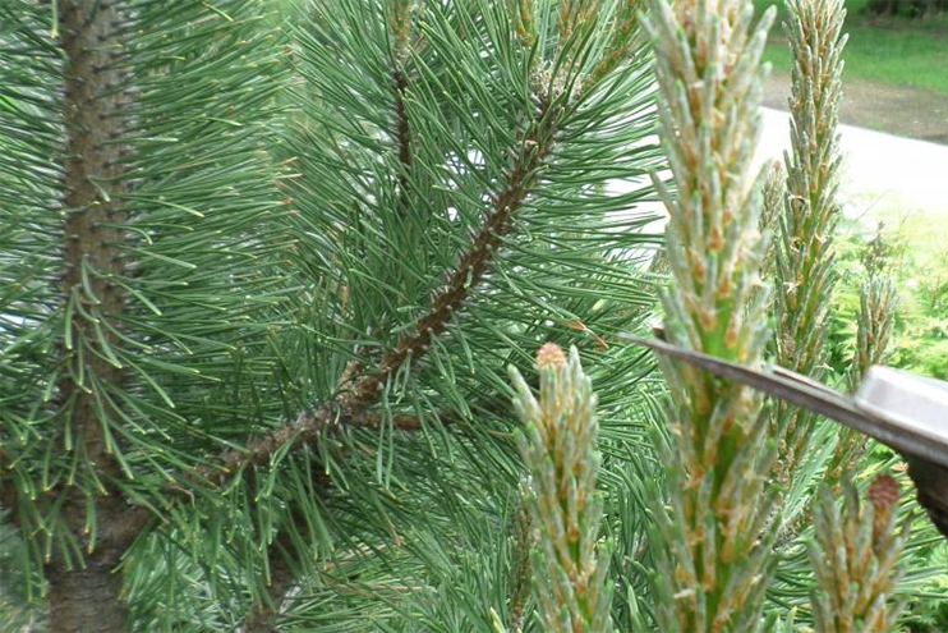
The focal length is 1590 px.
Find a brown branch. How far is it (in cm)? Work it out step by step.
Location: (422, 329)
Opposite edges: (219, 482), (556, 110)
Apparent size = √((556 − 219)² + (482 − 110)²) = 502 px
True size ≈ 13.6 cm
Depth = focal length × true size ÷ apparent size = 1590 × 13.6 ÷ 502 = 43.1 cm
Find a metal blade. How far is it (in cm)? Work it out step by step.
Location: (786, 390)
Opposite edges: (622, 334), (921, 452)
Apparent size = √((921 − 622)² + (452 − 334)²) = 321 px
True size ≈ 5.4 cm
Depth = focal length × true size ÷ apparent size = 1590 × 5.4 ÷ 321 = 26.7 cm
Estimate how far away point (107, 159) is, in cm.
40.8
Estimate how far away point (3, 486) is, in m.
0.42
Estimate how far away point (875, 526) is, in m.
0.27
